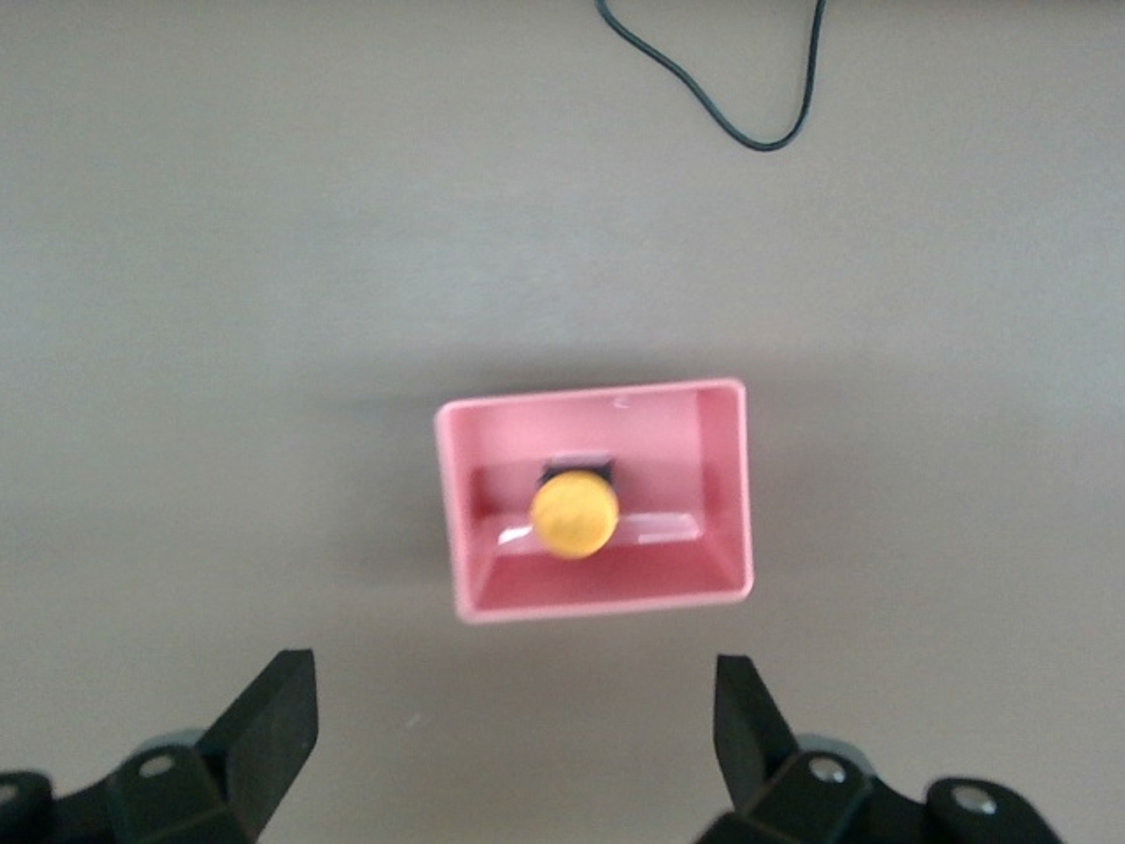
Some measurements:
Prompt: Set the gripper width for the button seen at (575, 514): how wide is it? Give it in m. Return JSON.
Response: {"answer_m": 0.042}

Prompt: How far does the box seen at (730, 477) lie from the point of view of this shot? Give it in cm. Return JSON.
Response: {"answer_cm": 35.2}

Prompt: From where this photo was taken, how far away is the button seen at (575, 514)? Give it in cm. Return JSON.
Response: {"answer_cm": 31.5}

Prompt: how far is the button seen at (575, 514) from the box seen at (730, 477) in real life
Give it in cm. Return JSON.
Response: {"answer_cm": 9.0}

